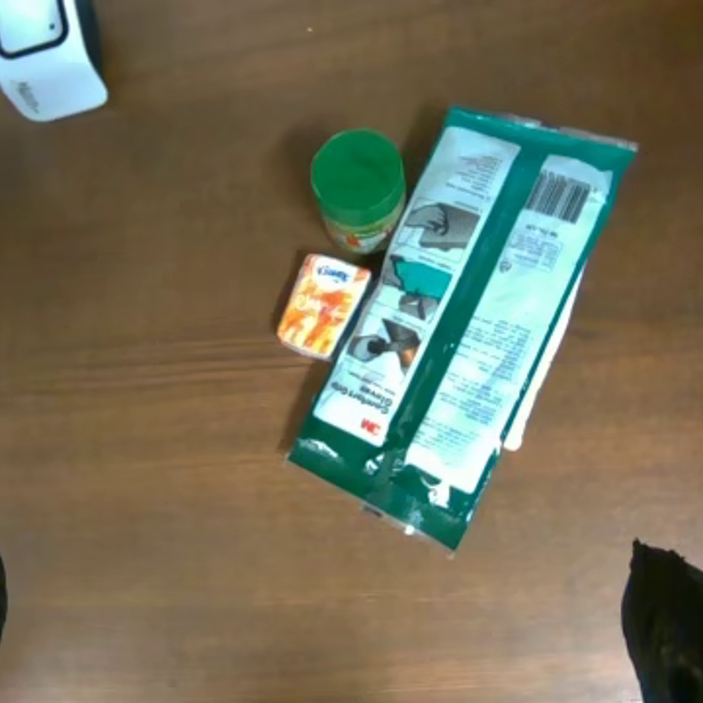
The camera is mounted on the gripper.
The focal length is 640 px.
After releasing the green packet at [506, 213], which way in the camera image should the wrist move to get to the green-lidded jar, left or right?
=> Left.
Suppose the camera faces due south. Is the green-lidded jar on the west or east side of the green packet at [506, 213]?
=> East.
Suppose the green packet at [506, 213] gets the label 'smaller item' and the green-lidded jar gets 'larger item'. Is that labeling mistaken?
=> Yes.
